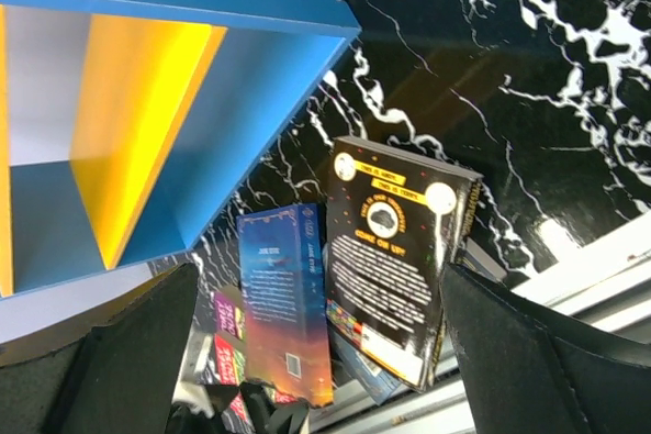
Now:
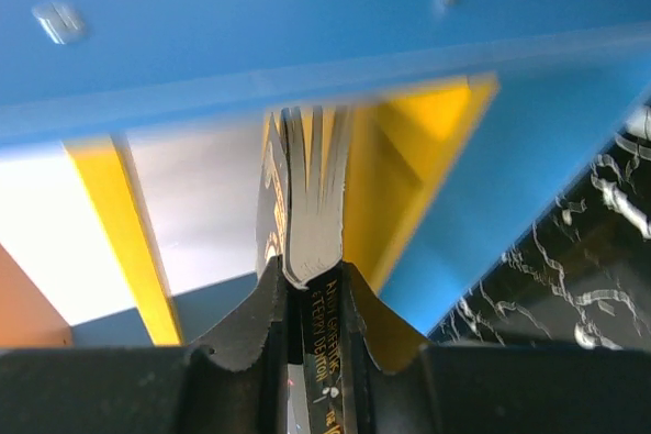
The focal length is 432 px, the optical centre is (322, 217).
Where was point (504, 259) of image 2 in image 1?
[261, 159]
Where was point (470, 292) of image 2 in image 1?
[241, 185]
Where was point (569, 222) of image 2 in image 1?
[295, 134]
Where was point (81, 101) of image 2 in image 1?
out of view
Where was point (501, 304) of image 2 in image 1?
[258, 192]
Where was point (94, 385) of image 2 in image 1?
on the gripper
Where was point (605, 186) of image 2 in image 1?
[312, 112]
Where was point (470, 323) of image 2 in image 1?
[239, 208]
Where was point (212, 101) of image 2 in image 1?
out of view
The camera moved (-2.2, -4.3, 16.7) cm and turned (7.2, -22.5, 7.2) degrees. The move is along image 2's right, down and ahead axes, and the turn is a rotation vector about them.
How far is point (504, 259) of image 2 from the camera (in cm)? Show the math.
Same point in image 1: (261, 159)
Lens distortion: small
With the camera's turn undone = (261, 159) rotated by (-7.2, 22.5, -7.2) degrees = (429, 211)
Disparity in x = 429 − 504 = -75 px
Pixels from centre = 429 − 322 = 107 px
Depth = (focal length × move right − pixels from centre × move ahead) ÷ disparity = (432 × (-2.2) − 107 × 16.7) ÷ (-75) = (-950.4 − 1786.9) ÷ (-75) = -2737.3 ÷ (-75) = 36.5 cm
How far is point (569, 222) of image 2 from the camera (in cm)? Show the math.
Same point in image 1: (295, 134)
Lens distortion: small
With the camera's turn undone = (295, 134) rotated by (-7.2, 22.5, -7.2) degrees = (461, 180)
Disparity in x = 461 − 569 = -108 px
Pixels from centre = 461 − 322 = 139 px
Depth = (focal length × move right − pixels from centre × move ahead) ÷ disparity = (432 × (-2.2) − 139 × 16.7) ÷ (-108) = (-950.4 − 2321.3) ÷ (-108) = -3271.7 ÷ (-108) = 30.3 cm
